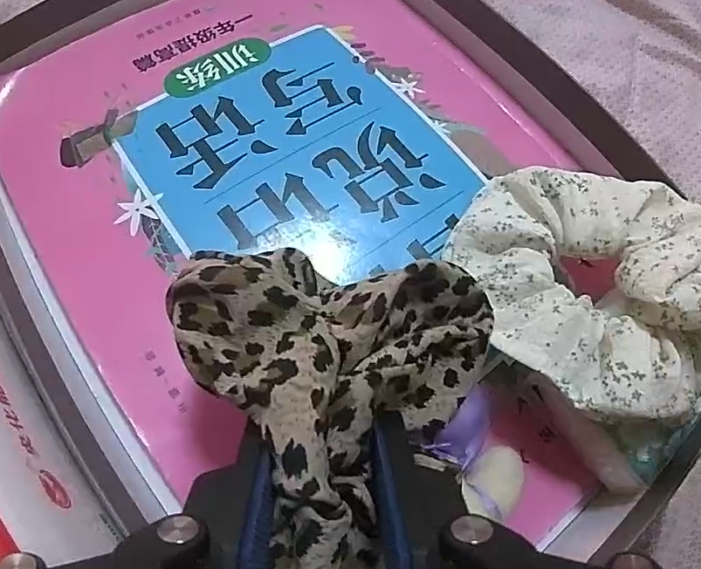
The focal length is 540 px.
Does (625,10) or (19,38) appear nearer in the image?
(19,38)

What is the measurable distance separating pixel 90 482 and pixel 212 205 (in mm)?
108

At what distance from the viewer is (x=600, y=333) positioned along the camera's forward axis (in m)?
0.15

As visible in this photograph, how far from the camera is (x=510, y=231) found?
0.591 feet

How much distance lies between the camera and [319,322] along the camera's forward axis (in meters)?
0.12

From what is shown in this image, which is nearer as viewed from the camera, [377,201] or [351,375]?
[351,375]

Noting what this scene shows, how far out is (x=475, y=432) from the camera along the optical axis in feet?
0.48

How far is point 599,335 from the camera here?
0.15 metres

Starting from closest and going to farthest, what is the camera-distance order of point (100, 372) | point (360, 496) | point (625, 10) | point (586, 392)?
point (360, 496), point (586, 392), point (100, 372), point (625, 10)

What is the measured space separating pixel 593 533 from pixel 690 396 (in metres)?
0.06

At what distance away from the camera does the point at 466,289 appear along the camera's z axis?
13.1 centimetres

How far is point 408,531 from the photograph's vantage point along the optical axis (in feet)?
0.26

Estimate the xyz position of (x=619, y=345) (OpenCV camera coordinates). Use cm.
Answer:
(8.1, 1.8, 14.6)

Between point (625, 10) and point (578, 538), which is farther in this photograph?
point (625, 10)

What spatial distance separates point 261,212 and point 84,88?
0.10 m

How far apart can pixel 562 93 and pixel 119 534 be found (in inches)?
9.21

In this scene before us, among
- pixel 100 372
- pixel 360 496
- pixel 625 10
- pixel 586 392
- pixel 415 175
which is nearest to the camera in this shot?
pixel 360 496

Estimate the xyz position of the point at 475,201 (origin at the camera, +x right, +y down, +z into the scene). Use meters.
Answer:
(0.046, -0.031, 0.193)

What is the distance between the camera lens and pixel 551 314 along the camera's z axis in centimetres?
15.5

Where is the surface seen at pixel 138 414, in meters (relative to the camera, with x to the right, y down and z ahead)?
(-0.069, 0.042, 0.161)

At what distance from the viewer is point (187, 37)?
0.733ft

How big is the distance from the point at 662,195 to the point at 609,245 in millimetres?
32

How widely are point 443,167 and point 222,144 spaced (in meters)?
0.09
